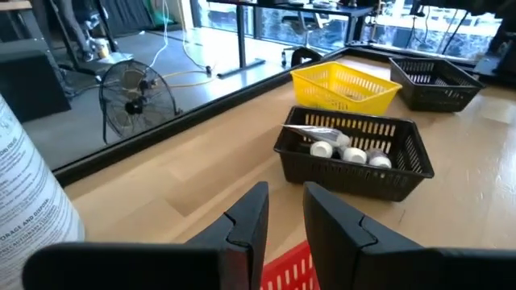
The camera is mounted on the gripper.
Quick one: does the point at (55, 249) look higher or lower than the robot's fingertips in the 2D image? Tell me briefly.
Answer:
In the 2D image, the point at (55, 249) appears lower than the robot's fingertips.
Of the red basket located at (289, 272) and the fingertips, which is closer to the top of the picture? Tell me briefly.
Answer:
The fingertips are closer to the top edge than the red basket located at (289, 272).
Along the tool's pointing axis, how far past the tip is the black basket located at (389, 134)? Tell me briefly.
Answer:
I'd say 0.226 m.
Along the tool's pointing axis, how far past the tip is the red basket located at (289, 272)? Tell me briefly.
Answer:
I'd say 0.041 m.
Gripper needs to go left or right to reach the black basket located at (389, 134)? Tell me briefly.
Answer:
Right, I think.
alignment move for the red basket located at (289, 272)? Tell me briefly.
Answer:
Move 0.009 m right and 0.085 m down.
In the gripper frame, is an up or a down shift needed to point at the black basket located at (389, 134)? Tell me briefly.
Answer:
You'd move down.
